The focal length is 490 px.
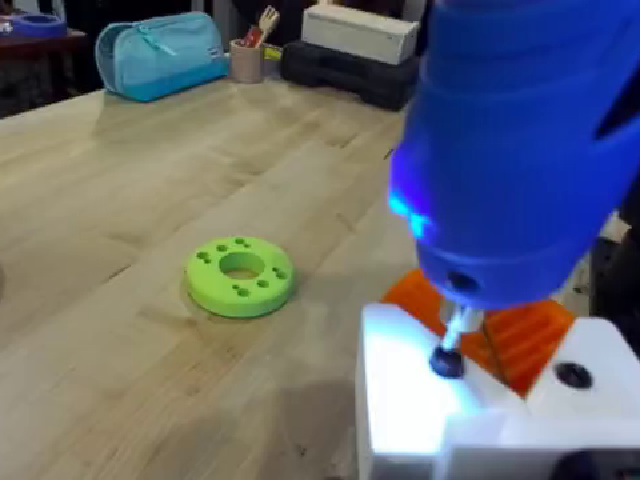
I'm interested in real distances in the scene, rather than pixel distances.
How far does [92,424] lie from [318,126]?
0.53 meters

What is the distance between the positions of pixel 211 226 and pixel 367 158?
0.858 ft

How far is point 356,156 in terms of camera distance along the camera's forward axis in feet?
2.14

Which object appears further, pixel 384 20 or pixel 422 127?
pixel 384 20

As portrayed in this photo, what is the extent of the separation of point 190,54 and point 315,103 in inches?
8.04

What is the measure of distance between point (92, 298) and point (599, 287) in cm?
44.9

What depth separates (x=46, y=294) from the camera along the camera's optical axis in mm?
379

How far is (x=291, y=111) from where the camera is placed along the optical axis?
0.75 m

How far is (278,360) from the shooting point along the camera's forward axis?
0.35 m

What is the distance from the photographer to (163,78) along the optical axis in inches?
28.03

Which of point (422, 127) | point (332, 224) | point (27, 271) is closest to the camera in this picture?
point (422, 127)

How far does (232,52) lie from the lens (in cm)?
79.8

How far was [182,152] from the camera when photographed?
1.957 ft

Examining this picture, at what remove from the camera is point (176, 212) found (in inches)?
19.31

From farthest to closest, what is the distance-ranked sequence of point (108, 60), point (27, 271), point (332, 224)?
point (108, 60), point (332, 224), point (27, 271)

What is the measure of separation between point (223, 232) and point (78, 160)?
0.20 meters

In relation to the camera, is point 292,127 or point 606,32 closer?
point 606,32

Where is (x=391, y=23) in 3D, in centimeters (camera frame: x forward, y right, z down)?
(85.6, 12.7, -38.2)

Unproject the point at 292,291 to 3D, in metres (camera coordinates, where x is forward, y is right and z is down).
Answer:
(0.415, -0.023, 0.044)

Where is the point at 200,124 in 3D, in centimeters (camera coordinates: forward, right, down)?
(66.9, -16.1, -15.7)

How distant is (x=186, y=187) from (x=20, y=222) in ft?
0.51

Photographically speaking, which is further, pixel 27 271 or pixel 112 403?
pixel 27 271

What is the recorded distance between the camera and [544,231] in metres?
0.11
